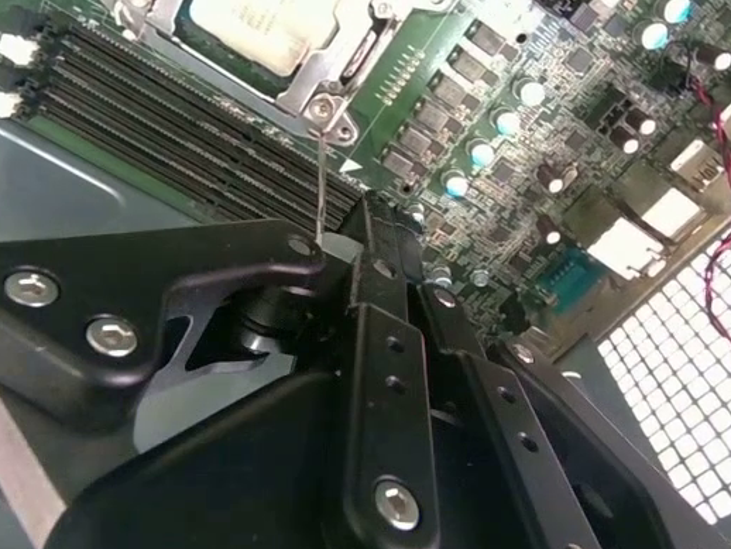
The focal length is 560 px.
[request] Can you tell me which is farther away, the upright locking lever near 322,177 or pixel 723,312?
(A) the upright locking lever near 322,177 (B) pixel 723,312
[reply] (A) the upright locking lever near 322,177
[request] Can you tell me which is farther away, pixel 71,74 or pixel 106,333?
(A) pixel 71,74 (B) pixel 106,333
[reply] (A) pixel 71,74
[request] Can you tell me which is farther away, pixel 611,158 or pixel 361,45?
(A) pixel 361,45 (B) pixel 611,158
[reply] (B) pixel 611,158
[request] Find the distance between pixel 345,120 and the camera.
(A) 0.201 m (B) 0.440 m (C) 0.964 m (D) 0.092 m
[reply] (A) 0.201 m
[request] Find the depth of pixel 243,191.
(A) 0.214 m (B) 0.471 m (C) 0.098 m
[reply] (A) 0.214 m
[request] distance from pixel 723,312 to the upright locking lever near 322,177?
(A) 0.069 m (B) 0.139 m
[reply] (B) 0.139 m
